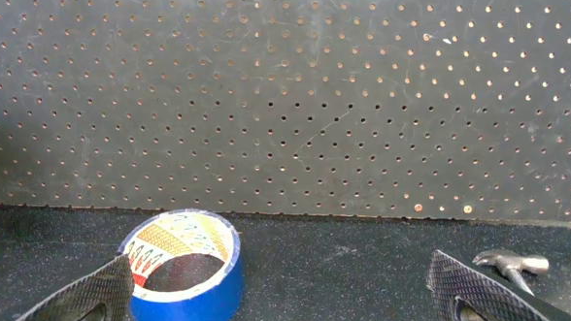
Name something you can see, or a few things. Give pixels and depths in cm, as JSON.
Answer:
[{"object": "hammer", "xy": [513, 264], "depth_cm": 26.2}, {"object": "blue tape roll", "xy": [181, 264], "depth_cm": 28.1}]

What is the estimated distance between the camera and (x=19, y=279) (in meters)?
0.27

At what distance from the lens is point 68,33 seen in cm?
29.2

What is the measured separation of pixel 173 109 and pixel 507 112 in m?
0.32

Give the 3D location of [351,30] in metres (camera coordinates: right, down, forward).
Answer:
(0.058, -0.115, 0.280)

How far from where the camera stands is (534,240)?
0.31 meters

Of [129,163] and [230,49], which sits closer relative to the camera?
[230,49]

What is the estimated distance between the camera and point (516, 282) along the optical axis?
248 mm

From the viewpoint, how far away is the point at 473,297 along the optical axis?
0.08m

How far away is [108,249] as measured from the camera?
0.30 metres

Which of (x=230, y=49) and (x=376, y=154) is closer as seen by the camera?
(x=230, y=49)

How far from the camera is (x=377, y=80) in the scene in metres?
0.29

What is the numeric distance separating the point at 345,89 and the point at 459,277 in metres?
0.23

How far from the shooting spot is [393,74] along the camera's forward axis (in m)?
0.29

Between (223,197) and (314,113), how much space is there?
129 millimetres

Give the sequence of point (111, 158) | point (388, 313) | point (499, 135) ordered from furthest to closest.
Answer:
point (111, 158) → point (499, 135) → point (388, 313)

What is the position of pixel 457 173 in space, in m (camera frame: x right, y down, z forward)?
(0.170, 0.012, 0.316)

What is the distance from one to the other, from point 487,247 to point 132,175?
362 millimetres
